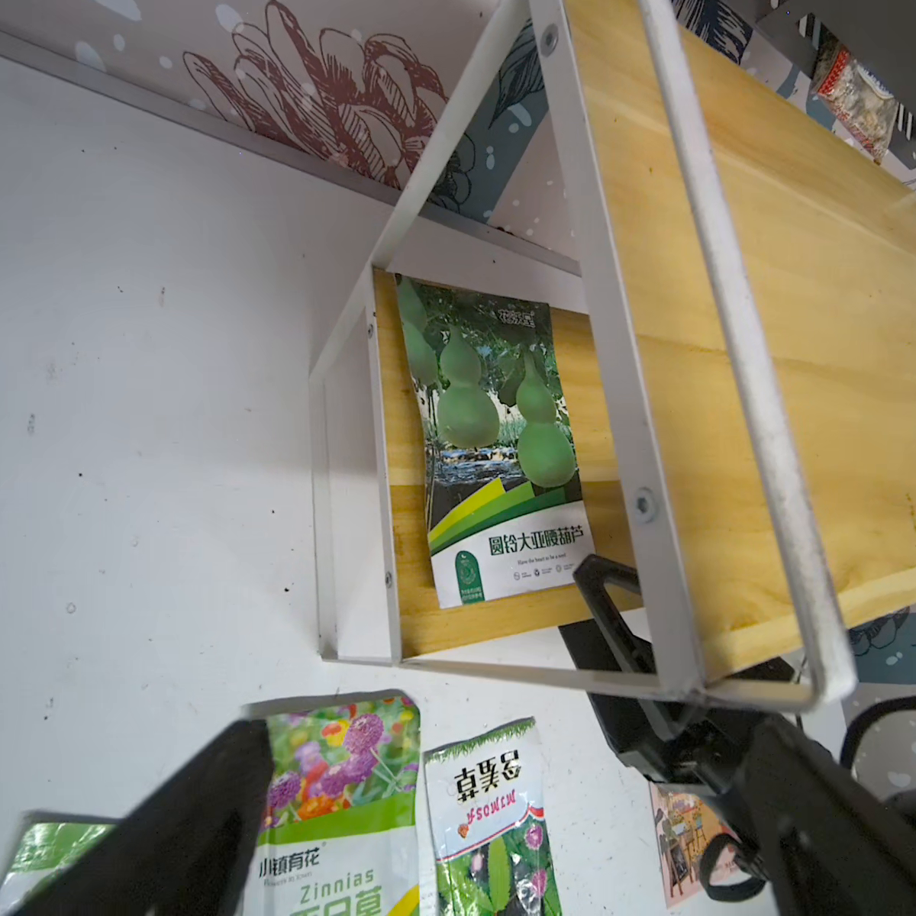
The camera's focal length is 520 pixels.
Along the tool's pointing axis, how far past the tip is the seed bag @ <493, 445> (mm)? 206
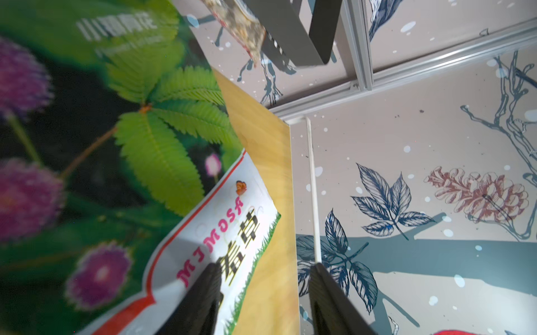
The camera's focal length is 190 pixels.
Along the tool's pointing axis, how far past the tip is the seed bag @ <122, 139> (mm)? 5
